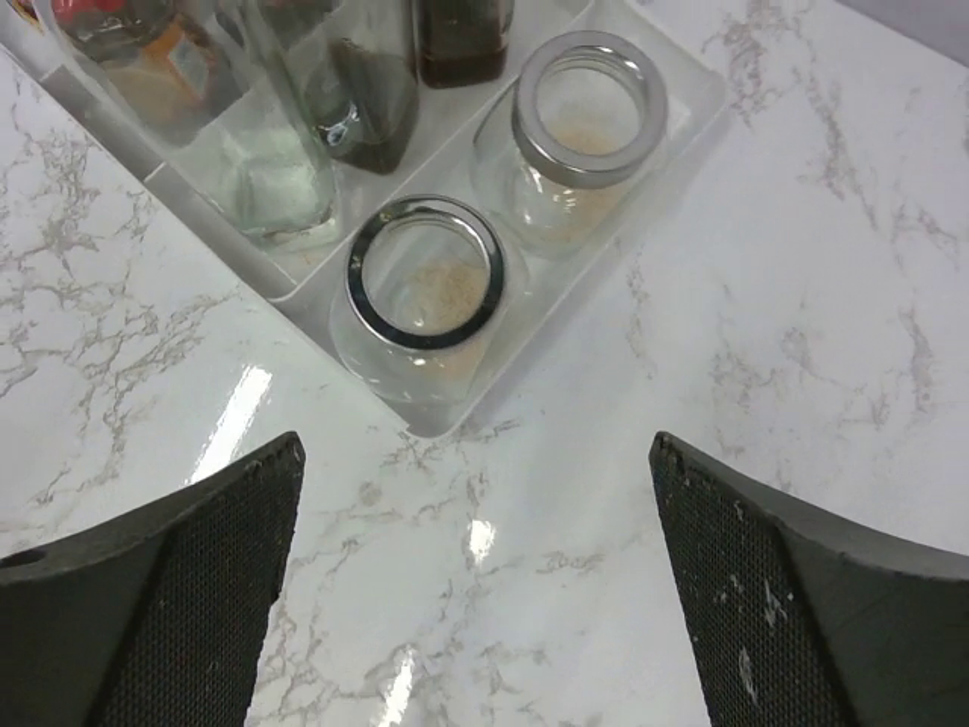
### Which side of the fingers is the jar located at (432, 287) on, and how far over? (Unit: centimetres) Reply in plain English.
Relative to the jaws, the side-to-side position of the jar located at (432, 287) is 2.6 cm left.

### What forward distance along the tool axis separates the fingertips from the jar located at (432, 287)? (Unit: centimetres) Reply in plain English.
Counting only the direction the gripper points, the jar located at (432, 287) is ahead of the jaw tips by 18.2 cm.

